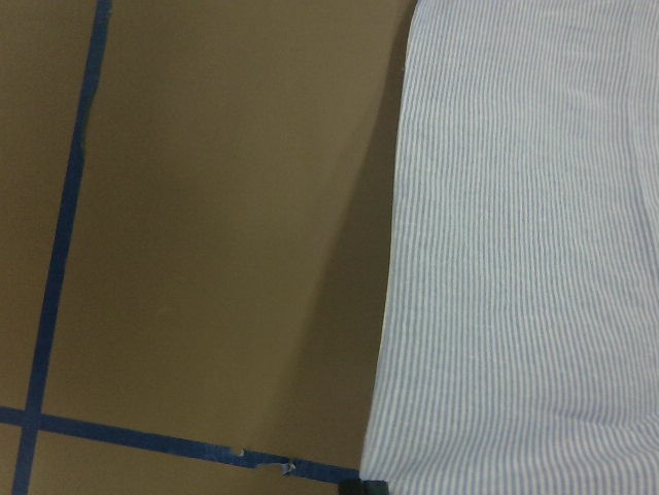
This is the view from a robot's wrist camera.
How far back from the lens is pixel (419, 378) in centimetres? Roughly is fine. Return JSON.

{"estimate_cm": 22}

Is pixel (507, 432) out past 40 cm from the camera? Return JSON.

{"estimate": false}

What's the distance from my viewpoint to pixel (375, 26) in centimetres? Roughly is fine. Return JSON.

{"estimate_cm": 29}

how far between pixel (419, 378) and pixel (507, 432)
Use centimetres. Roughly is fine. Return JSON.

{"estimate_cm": 5}

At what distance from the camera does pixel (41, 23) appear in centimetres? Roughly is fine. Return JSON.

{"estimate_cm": 29}

